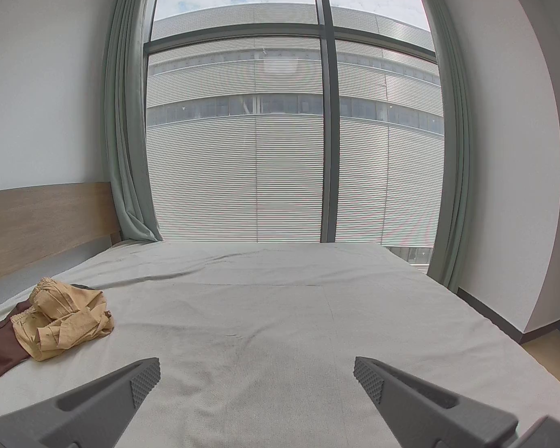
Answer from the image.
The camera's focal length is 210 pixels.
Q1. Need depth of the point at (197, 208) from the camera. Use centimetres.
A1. 147.0

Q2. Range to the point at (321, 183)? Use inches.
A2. 61.0

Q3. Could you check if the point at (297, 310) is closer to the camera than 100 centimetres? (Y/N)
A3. Y

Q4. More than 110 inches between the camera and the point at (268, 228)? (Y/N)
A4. N

